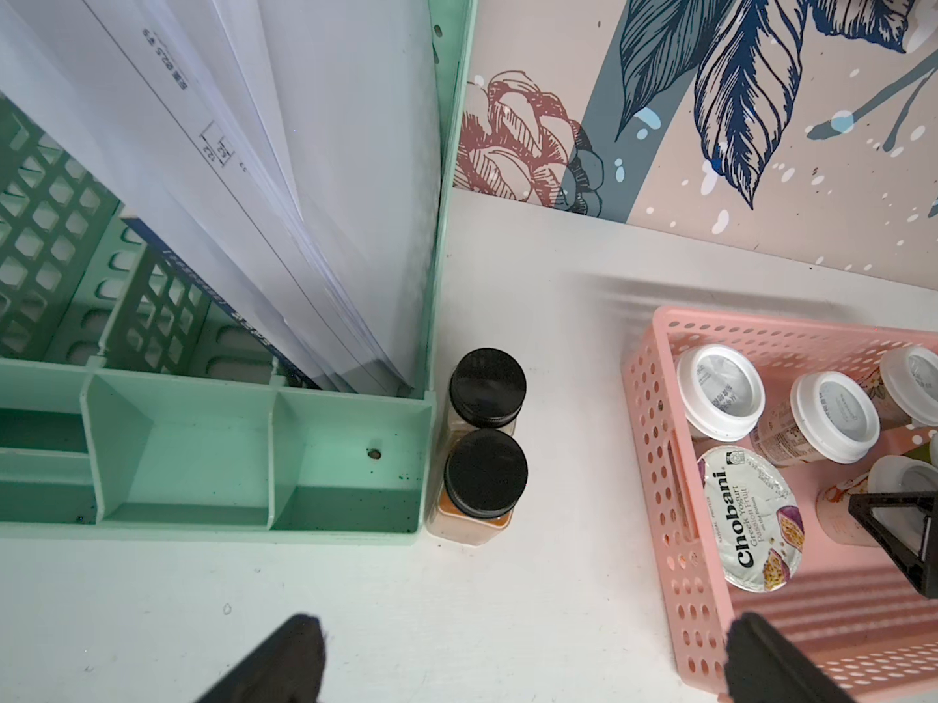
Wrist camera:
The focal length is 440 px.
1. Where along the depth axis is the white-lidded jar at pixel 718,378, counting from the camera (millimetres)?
~336 millimetres
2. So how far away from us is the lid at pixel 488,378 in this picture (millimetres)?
~247 millimetres
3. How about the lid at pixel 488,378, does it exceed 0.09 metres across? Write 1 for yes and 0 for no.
0
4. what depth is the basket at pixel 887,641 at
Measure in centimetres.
~37 centimetres
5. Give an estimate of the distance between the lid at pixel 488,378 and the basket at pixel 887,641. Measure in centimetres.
~40 centimetres
